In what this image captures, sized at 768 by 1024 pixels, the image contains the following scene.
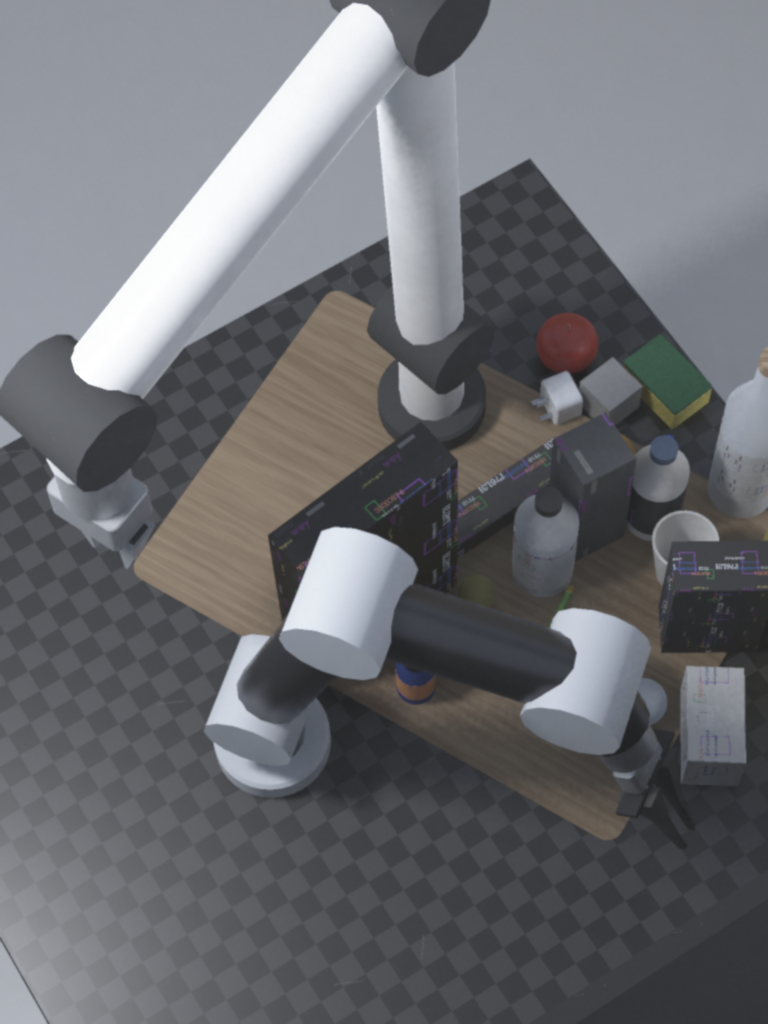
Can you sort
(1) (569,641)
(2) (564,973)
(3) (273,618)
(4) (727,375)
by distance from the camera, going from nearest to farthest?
(1) (569,641)
(2) (564,973)
(3) (273,618)
(4) (727,375)

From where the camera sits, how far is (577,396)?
262.8 cm

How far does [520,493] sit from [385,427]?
185 mm

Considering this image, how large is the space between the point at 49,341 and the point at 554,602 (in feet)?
2.59

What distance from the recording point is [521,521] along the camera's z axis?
8.072 feet

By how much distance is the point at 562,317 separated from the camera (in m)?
2.65

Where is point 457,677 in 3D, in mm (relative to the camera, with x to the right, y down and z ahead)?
(67, 151, 2086)

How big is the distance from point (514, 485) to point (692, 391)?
23.8cm

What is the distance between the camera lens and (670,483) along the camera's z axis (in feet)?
8.14

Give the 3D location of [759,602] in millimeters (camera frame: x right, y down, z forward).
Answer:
(396, 95, 2408)

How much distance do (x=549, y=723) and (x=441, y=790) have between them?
1.233 feet

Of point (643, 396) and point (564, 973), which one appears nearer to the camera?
point (564, 973)

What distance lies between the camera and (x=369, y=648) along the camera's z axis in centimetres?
201.6

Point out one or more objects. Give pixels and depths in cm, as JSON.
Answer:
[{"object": "cube", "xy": [610, 392], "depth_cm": 262.2}]

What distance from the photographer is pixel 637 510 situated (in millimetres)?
2544

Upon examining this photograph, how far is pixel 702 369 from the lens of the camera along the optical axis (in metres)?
3.41

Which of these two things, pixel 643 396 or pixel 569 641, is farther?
pixel 643 396

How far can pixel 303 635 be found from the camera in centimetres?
202.6
